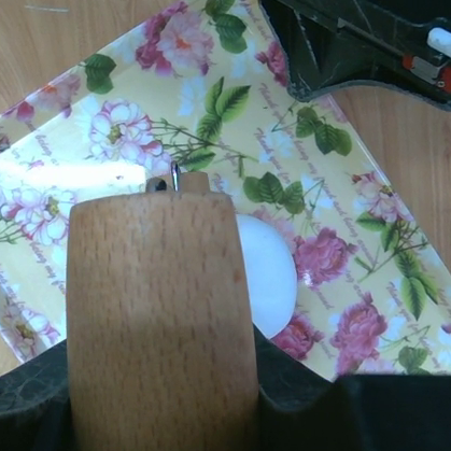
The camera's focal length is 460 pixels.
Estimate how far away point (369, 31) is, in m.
0.147
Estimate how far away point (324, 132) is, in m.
0.262
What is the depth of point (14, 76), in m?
0.248
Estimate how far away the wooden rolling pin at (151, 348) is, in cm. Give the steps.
True size ≈ 3.3 cm
Opposite edges: (68, 351), (253, 345)
Size in pixels = √((253 − 68)² + (351 − 345)²) = 185 px
Distance from the camera = focal length × true size / size in pixels = 460 × 3.3 / 185 = 8.2 cm
